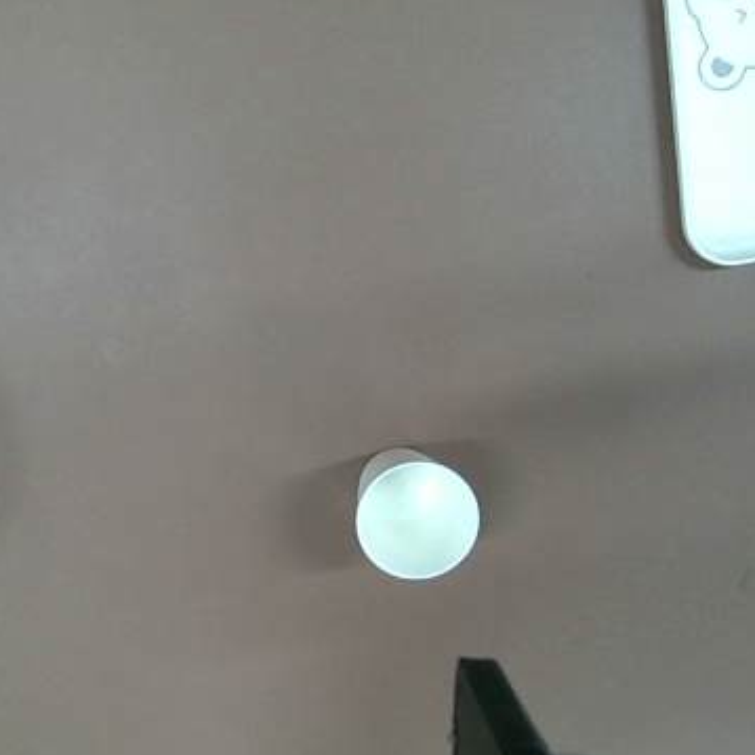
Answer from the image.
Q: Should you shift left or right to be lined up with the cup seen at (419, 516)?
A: right
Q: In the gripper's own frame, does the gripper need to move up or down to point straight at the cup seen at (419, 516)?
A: down
